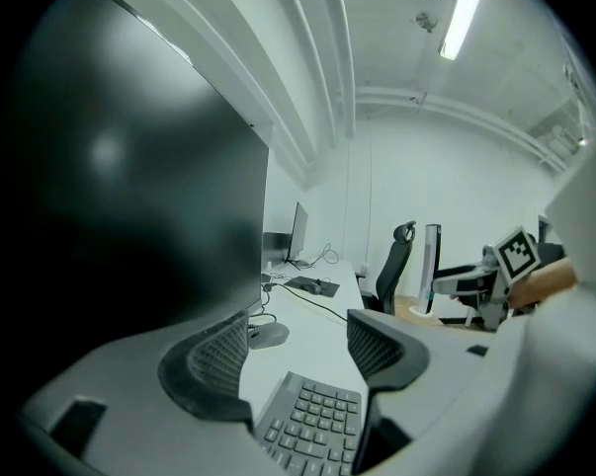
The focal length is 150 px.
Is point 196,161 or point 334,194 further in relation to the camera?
point 334,194

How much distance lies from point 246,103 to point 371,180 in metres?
1.609

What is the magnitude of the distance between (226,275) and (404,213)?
202.4 centimetres

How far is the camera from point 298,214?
101.8 cm

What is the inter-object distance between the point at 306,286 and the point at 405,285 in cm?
161.7

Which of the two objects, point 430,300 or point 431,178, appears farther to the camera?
point 431,178

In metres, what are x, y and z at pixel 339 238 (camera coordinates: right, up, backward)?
(0.523, -0.006, -1.838)

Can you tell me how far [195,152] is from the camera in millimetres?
126

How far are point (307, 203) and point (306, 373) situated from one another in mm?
1857

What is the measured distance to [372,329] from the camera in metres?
0.064

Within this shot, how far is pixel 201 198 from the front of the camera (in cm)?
14.4

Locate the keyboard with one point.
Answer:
(314, 430)

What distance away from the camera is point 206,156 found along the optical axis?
0.463ft

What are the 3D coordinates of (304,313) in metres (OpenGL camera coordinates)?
(0.023, -0.256, -0.472)

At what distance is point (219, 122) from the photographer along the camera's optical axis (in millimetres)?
149

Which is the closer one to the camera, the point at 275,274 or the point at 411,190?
the point at 275,274

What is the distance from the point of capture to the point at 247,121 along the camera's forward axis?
90.2 cm

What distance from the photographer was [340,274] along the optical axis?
1.072 m
